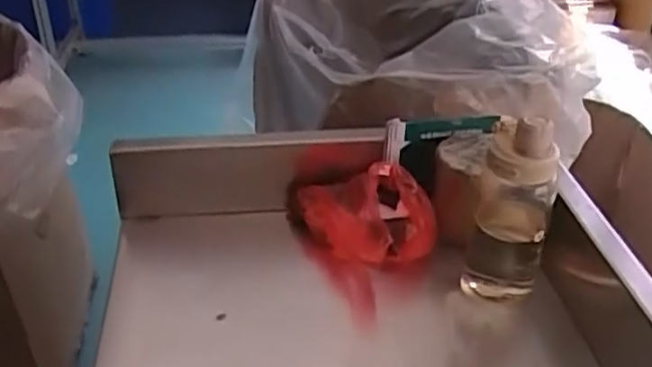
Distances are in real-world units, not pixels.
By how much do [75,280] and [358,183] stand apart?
1.31m

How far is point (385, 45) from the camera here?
1350 millimetres

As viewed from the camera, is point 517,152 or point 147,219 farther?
point 147,219

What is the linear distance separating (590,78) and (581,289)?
410mm

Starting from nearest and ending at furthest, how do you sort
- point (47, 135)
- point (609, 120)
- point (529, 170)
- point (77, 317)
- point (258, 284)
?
point (529, 170) → point (258, 284) → point (47, 135) → point (609, 120) → point (77, 317)

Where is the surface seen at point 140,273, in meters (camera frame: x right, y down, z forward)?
(-0.242, 0.118, 0.877)

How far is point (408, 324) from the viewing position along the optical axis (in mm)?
798

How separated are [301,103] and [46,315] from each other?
3.356 feet

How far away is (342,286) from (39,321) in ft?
4.03

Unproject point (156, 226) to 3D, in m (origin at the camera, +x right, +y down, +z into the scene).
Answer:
(-0.218, 0.055, 0.863)

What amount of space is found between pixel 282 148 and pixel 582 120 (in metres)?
0.46

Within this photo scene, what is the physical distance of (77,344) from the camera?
1809 millimetres

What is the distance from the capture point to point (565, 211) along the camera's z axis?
0.76 m

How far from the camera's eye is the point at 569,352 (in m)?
0.70

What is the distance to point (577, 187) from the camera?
2.516 ft

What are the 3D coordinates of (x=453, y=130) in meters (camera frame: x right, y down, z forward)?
(0.159, -0.066, 0.843)

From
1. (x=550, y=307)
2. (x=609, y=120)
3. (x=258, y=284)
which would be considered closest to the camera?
(x=550, y=307)

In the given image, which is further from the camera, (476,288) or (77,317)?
(77,317)

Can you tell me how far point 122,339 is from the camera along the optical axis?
0.88 meters

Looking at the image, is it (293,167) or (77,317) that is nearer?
(293,167)

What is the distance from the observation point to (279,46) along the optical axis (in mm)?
1294

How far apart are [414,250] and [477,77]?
0.969 feet

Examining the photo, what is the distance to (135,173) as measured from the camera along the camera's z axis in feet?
2.67
